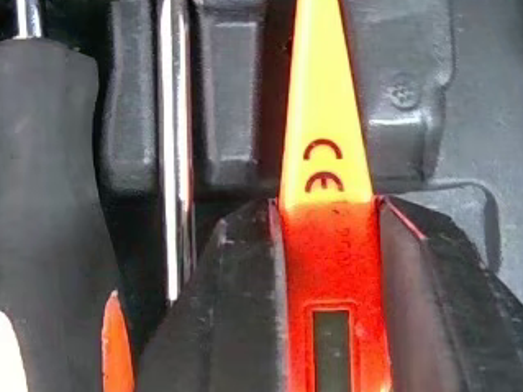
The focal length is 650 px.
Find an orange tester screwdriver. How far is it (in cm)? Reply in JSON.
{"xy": [323, 118], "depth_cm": 9.6}
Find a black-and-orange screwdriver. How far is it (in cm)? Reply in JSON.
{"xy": [40, 333], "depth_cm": 8.8}
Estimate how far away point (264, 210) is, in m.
0.094
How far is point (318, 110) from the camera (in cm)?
9.6
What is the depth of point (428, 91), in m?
0.103
